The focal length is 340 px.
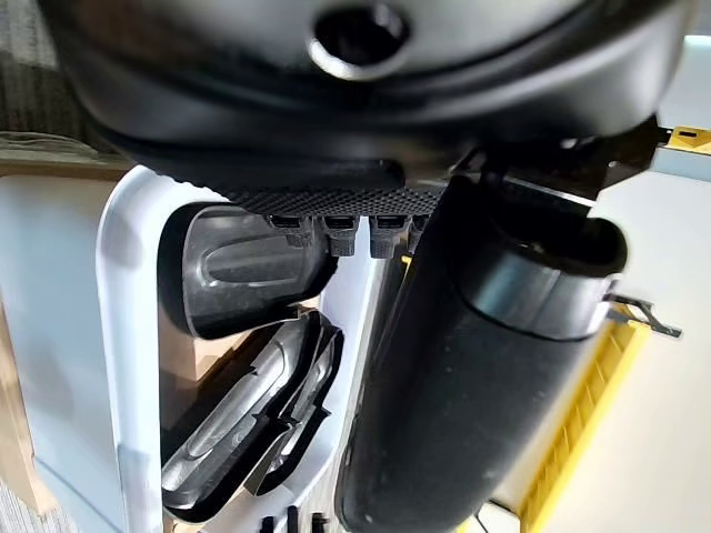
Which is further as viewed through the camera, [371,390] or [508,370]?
[371,390]

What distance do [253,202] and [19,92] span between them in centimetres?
61.3

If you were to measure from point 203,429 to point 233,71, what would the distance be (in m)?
0.396

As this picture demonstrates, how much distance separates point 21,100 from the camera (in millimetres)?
443

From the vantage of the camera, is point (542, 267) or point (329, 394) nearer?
point (542, 267)

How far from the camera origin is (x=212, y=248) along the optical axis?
324 mm

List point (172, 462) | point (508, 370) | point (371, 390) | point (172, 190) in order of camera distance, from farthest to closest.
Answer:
1. point (172, 462)
2. point (172, 190)
3. point (371, 390)
4. point (508, 370)

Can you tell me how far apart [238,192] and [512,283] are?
0.061m

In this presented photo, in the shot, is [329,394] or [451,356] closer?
[451,356]

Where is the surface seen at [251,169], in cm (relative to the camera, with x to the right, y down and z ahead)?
(-2.1, -2.0, 6.0)

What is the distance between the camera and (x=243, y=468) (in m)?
0.414

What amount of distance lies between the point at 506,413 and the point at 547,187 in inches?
1.67

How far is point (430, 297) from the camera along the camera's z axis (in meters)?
0.062

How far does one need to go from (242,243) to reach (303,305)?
15.4 centimetres

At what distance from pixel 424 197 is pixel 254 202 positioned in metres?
0.044

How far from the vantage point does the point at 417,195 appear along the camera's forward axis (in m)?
0.083

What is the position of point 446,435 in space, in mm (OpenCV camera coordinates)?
(16, 33, 71)

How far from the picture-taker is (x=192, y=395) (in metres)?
0.372

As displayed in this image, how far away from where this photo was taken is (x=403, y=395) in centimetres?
7.1

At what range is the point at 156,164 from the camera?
0.200 feet

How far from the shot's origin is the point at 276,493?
0.553 meters

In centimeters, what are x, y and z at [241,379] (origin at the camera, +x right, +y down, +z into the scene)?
(-15.1, 11.6, 39.2)

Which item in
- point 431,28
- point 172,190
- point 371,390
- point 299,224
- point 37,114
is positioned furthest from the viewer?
point 37,114
